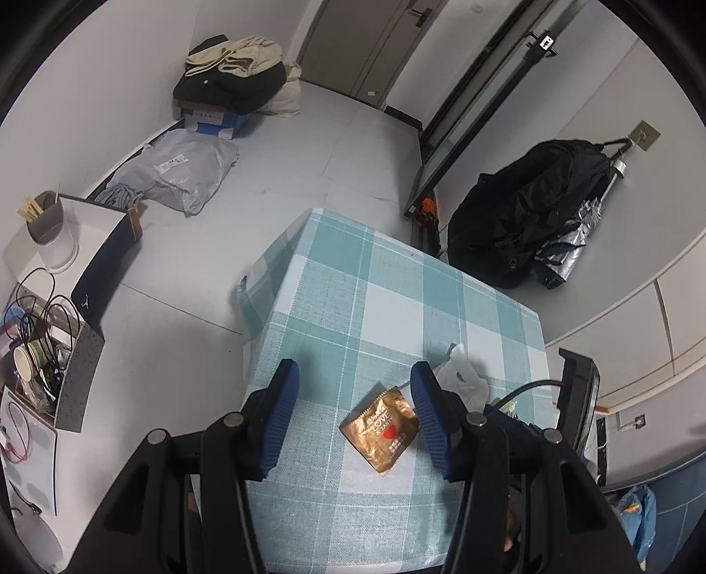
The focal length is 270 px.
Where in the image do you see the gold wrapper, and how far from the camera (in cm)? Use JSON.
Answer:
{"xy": [381, 428], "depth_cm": 20.9}

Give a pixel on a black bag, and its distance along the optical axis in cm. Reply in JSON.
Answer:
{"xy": [525, 212], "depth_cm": 43.1}

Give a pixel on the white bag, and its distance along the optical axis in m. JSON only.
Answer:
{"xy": [461, 382], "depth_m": 0.278}

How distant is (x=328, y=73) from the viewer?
1674 mm

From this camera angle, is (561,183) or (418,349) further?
(561,183)

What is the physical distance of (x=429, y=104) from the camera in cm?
178.7

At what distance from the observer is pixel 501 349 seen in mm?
338

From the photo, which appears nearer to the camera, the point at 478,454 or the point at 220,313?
the point at 478,454

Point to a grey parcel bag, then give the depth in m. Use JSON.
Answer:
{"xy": [176, 172], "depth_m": 0.607}

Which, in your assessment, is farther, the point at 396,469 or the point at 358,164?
the point at 358,164

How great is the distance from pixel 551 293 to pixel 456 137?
82.2cm

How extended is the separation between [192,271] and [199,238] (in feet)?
0.384

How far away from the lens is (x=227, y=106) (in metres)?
0.727

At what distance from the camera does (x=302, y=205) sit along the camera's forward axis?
0.925 meters

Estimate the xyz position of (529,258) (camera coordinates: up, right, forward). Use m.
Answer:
(0.085, 0.359, 0.467)

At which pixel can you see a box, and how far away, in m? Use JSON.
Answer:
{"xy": [207, 123], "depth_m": 0.868}

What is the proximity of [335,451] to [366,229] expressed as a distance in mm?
252

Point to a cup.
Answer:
(48, 229)

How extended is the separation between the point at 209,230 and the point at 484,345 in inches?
30.20

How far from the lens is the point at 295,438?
189mm

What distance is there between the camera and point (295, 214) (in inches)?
34.88

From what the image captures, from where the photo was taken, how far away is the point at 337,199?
101.9 centimetres

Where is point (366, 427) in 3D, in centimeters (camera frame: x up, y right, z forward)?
(-10.4, 1.1, 20.6)
